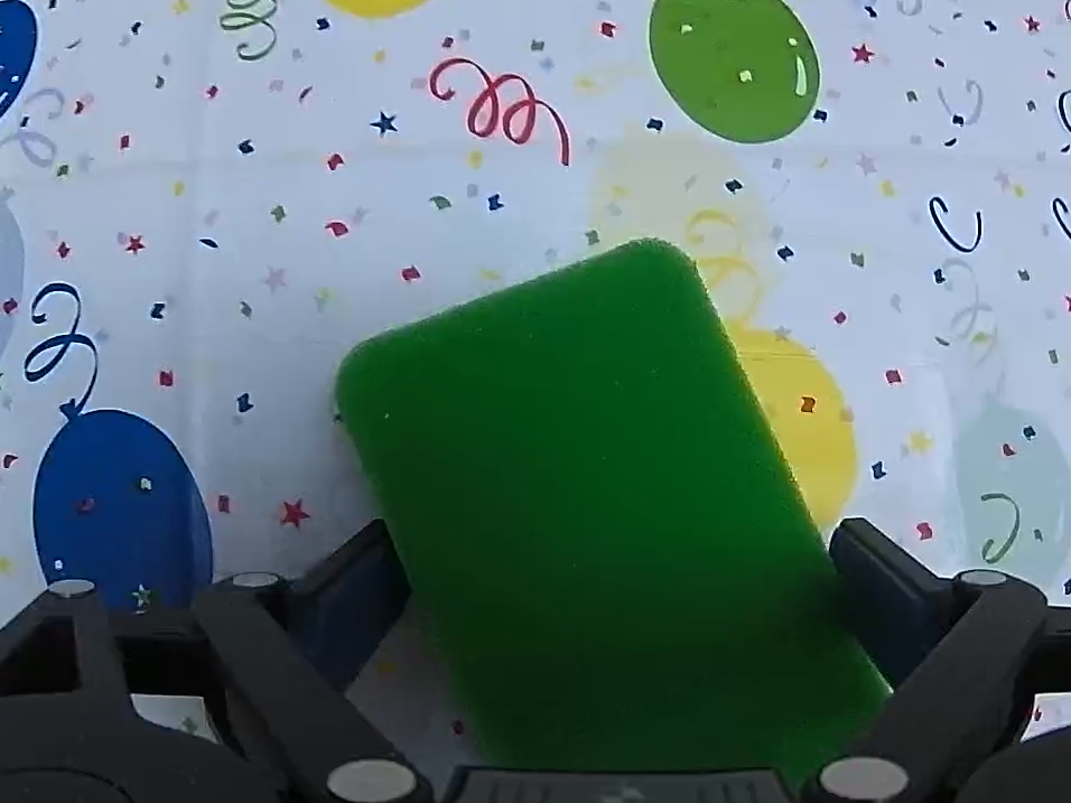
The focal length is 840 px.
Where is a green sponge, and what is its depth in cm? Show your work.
Pixel: (584, 474)
Edges: (430, 629), (788, 467)
Size in pixels = √((788 - 430)² + (629 - 467)²) = 393 px
True size ≈ 6.2 cm
Depth = focal length · true size / size in pixels = 840 · 6.2 / 393 = 13.3 cm
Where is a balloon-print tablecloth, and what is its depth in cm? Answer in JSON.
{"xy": [404, 127], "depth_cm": 18.3}
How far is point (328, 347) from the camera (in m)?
0.169
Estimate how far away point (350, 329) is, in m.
0.170
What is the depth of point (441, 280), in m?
0.176
